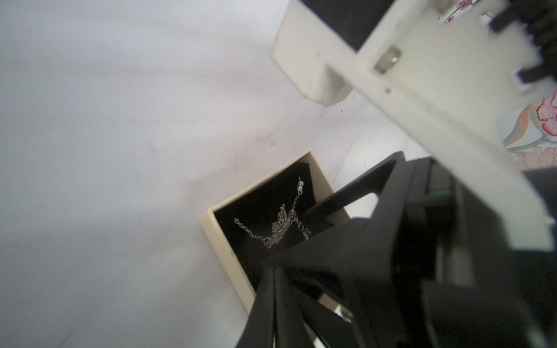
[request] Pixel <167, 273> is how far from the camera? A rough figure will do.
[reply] 11 cm
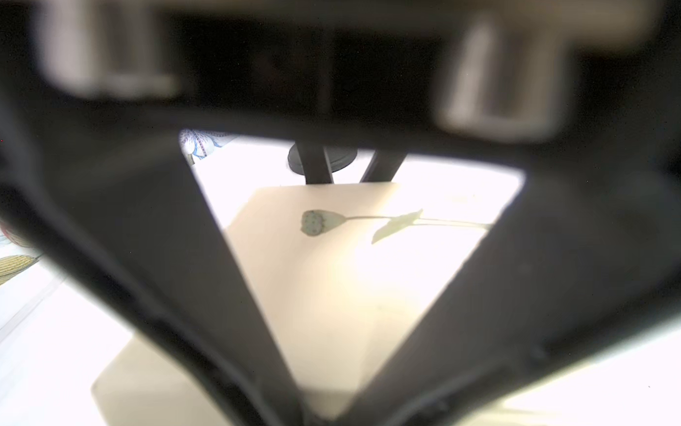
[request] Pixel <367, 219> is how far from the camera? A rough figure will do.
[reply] 10 cm
